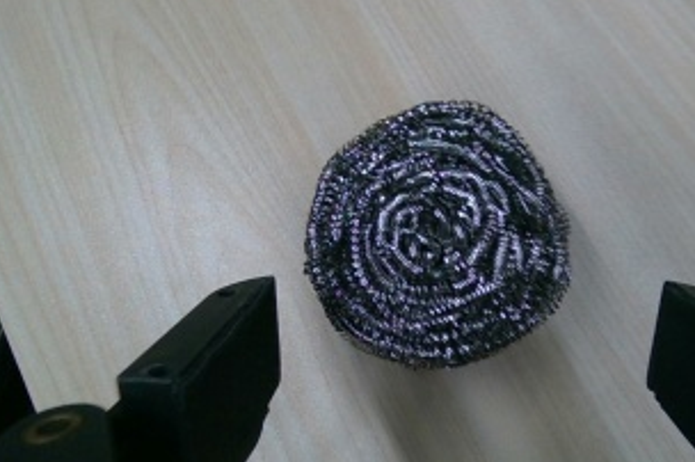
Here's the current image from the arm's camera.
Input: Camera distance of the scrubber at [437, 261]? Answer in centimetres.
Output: 9.9cm
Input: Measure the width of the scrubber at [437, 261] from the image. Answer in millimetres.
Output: 55mm
